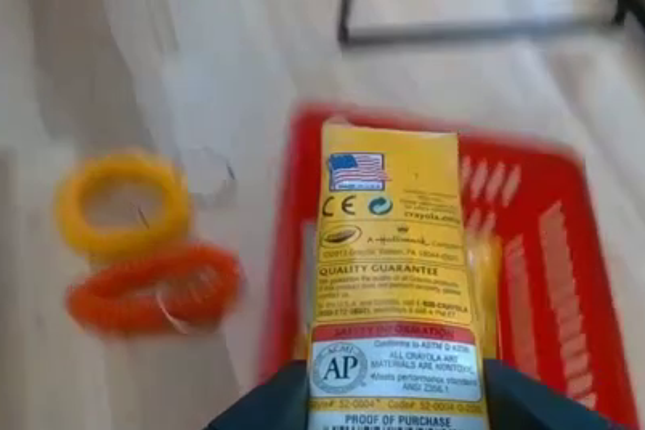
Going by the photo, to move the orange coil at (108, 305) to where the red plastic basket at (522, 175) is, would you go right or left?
right
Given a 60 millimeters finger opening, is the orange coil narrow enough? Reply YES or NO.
YES
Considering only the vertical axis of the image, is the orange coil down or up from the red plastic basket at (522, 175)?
down
